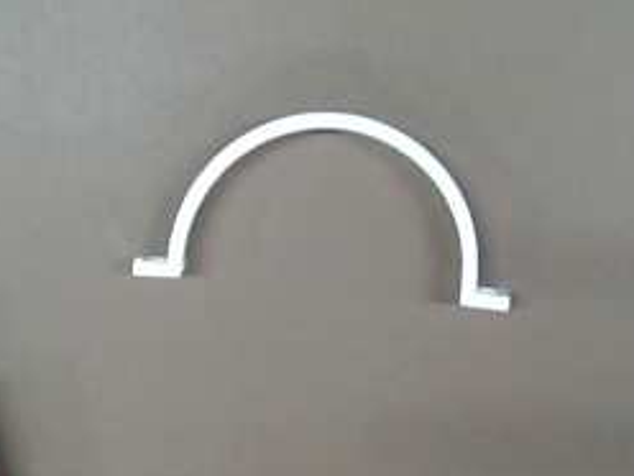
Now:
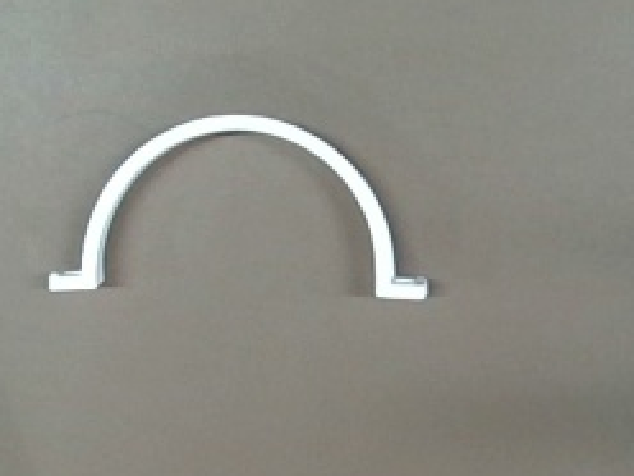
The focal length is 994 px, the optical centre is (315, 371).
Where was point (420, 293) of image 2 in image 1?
[503, 304]
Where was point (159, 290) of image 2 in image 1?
[240, 282]
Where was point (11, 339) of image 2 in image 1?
[86, 320]
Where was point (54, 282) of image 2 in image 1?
[139, 267]
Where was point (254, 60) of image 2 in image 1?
[355, 59]
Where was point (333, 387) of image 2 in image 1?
[405, 392]
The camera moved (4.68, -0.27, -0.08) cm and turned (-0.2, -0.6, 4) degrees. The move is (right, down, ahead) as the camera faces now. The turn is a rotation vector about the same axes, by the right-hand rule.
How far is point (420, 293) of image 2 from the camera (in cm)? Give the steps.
Match in image 1: (503, 304)
Lens distortion: small
Without the rotation = (503, 304) rotated by (0.2, 0.6, -4) degrees = (509, 287)
Parallax in x = 509 - 420 = 89 px
Pixels from centre = 509 - 315 = 194 px
Depth = (focal length * move right - pixels from centre * move ahead) / parallax = (994 * 4.68 - 194 * (-0.08)) / 89 = (4651.92 - (-15.52)) / 89 = 4667.44 / 89 = 52.4 cm
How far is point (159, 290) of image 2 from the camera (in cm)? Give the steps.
Match in image 1: (240, 282)
Lens distortion: small
Without the rotation = (240, 282) rotated by (0.2, 0.6, -4) degrees = (244, 284)
Parallax in x = 244 - 159 = 85 px
Pixels from centre = 244 - 315 = -71 px
Depth = (focal length * move right - pixels from centre * move ahead) / parallax = (994 * 4.68 - (-71) * (-0.08)) / 85 = (4651.92 - 5.68) / 85 = 4646.24 / 85 = 54.7 cm
